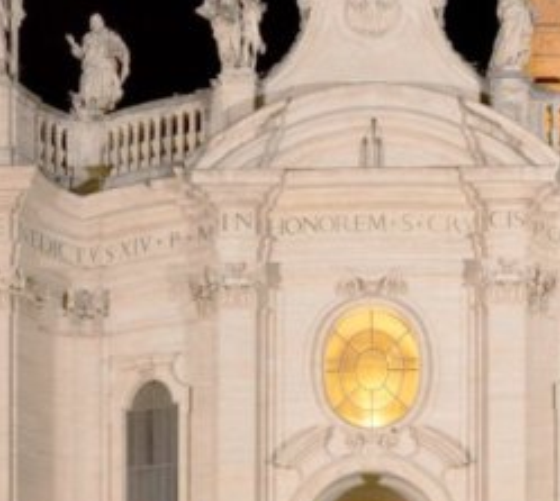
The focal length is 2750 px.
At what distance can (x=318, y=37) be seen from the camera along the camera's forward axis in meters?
57.9

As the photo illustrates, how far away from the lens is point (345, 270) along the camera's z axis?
5664cm

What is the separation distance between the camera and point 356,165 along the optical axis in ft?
185

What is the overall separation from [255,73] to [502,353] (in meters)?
7.98

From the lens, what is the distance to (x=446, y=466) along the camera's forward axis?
56.1 meters

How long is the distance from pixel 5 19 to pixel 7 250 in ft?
17.0

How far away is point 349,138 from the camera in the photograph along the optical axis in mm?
56265

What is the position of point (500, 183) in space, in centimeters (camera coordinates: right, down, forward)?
(444, -136, 5540)

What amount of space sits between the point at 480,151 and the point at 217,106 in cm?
579

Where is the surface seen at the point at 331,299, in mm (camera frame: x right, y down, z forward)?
(1069, 1022, 56794)

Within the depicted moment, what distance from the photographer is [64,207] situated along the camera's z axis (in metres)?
58.8

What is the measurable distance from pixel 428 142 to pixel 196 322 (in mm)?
6244

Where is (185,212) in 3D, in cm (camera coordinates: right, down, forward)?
(-198, -80, 5768)

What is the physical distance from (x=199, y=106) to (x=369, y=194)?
448 centimetres

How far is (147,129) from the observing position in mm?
59057

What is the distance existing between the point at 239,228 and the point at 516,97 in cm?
636

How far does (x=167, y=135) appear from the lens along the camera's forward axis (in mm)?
58699

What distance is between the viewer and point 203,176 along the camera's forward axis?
55908 mm
